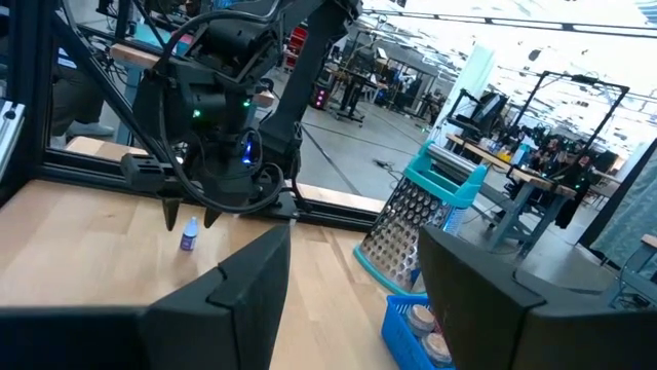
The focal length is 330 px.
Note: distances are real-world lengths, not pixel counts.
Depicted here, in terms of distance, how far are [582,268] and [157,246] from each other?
4.405 meters

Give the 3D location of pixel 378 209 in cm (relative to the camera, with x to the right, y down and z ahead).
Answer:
(13.1, 6.8, 85.9)

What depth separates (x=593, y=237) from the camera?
4043 mm

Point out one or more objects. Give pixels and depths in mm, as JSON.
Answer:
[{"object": "bottle", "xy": [190, 235], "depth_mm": 459}, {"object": "blue tray", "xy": [413, 328], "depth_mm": 417}]

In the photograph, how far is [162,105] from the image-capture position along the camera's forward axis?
1.013 ft

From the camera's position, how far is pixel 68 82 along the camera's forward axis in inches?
66.39

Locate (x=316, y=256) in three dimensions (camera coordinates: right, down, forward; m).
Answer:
(-0.018, 0.127, 0.575)

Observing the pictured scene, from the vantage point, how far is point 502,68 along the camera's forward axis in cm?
456.7

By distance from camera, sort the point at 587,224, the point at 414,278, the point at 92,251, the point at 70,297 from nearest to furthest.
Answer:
1. the point at 70,297
2. the point at 92,251
3. the point at 414,278
4. the point at 587,224

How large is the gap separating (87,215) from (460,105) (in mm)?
4687

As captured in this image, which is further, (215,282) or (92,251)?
(92,251)

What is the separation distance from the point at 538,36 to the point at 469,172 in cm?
481.9

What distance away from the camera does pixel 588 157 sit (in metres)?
3.323

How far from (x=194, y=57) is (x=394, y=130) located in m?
5.001

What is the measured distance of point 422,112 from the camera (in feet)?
17.139

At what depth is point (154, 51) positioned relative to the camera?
5.421 feet

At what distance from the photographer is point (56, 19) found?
0.414 m

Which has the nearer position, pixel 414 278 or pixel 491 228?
pixel 414 278
